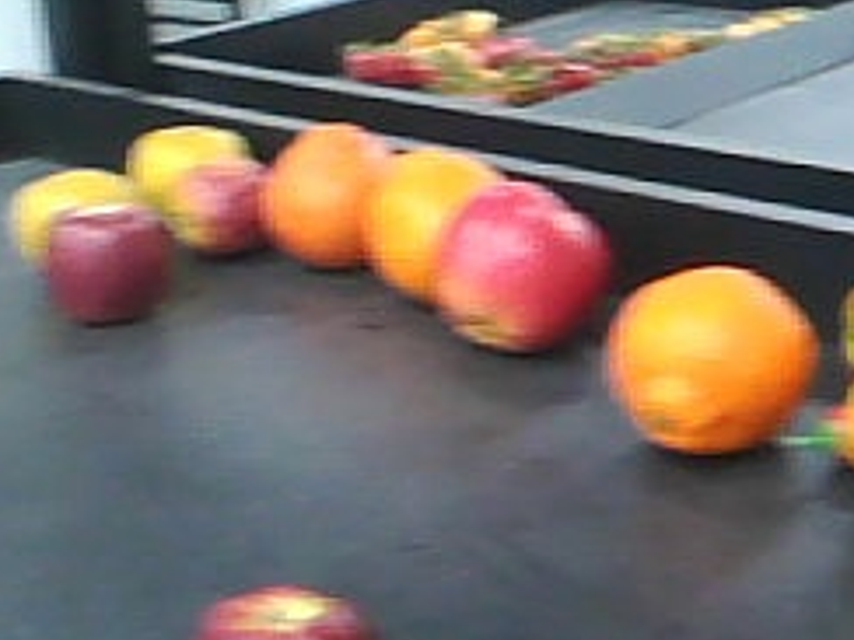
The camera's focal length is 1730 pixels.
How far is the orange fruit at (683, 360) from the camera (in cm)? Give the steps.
Physical span: about 10.0 cm
Endpoints: (607, 360), (817, 360)
Span in the image = 817 - 607 = 210 px
Distance from the camera = focal length * physical span / span in the image = 1730 * 10.0 / 210 = 82.4 cm
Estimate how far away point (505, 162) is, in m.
1.129
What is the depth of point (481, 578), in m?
0.740
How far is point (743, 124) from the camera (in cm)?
146.0
